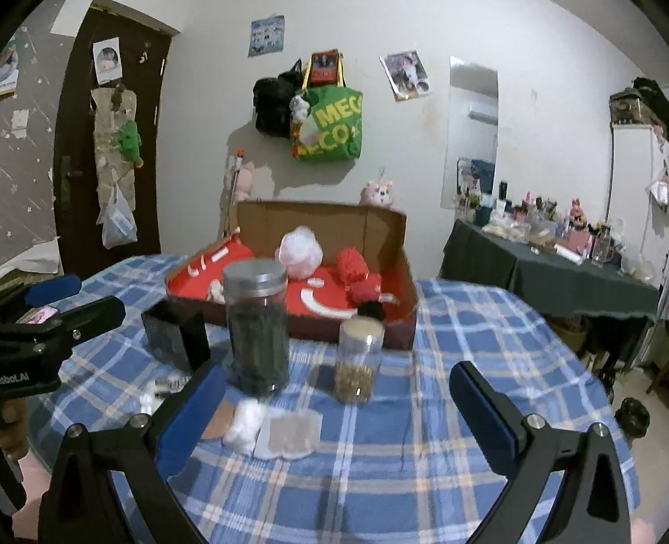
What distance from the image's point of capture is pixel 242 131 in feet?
4.218

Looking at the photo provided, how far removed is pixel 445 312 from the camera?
0.415 meters

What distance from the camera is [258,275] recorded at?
0.676ft

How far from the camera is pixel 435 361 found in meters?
0.305

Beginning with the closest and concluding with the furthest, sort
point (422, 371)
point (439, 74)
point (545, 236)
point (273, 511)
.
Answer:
point (273, 511)
point (422, 371)
point (545, 236)
point (439, 74)

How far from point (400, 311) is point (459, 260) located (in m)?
0.984

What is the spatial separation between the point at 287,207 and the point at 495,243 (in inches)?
29.73

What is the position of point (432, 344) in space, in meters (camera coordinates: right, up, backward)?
(0.132, -0.096, -0.340)

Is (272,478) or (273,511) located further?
(272,478)

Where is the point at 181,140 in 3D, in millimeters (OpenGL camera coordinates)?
(-925, 808, -1324)

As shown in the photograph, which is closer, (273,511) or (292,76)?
(273,511)

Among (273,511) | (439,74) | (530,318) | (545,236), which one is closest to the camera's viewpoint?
(273,511)

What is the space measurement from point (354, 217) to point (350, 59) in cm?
114.9

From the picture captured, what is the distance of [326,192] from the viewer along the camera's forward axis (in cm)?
136.5

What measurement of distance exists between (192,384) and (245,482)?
0.443ft

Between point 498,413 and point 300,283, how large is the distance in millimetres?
440

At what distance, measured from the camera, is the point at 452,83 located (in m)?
1.077

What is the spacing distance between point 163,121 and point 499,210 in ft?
6.597

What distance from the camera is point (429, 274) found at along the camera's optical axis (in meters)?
1.460

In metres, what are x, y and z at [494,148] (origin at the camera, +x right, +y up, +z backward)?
(0.851, 0.671, -1.171)

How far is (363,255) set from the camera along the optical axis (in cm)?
55.0

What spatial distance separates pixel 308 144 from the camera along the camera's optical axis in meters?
1.149

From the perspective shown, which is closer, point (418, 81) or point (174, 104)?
point (418, 81)
